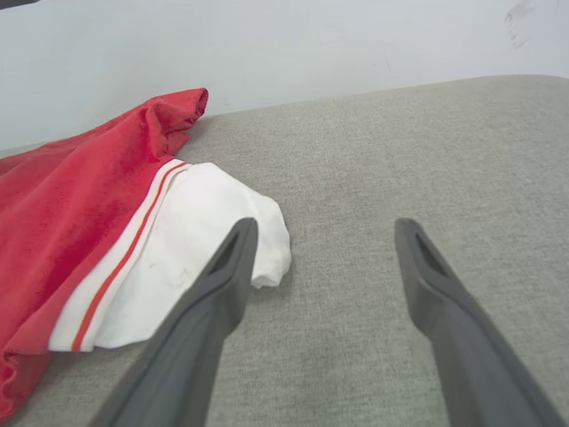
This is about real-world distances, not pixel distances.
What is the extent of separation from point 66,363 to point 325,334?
12.4 centimetres

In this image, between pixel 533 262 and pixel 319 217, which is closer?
pixel 533 262

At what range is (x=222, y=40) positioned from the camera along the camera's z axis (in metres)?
0.522

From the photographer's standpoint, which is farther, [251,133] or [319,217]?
[251,133]

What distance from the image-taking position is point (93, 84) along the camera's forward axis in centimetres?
57.3

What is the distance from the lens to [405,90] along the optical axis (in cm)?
37.0

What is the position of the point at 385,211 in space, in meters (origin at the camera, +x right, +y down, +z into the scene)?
(0.062, -0.002, 0.209)

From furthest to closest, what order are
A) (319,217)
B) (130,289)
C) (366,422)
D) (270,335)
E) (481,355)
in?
1. (319,217)
2. (130,289)
3. (270,335)
4. (366,422)
5. (481,355)

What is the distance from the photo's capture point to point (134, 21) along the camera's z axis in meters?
0.511

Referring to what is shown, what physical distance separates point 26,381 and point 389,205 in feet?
0.664

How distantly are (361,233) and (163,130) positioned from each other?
19.7 centimetres

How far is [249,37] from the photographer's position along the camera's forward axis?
1.699ft

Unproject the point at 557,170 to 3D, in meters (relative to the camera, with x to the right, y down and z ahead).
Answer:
(0.184, -0.029, 0.214)

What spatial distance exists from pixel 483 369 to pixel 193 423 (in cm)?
5.5

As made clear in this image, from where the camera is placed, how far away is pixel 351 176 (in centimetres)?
24.1

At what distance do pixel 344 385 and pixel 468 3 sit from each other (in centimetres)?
56.1

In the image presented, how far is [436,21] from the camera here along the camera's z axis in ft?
1.608

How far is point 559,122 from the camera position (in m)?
0.260

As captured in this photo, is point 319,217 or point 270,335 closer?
point 270,335

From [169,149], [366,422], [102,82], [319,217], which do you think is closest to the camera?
[366,422]

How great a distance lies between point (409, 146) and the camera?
0.260 metres

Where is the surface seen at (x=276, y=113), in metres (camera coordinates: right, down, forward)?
(-0.008, -0.106, 0.366)

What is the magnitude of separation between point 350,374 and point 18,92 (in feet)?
2.259
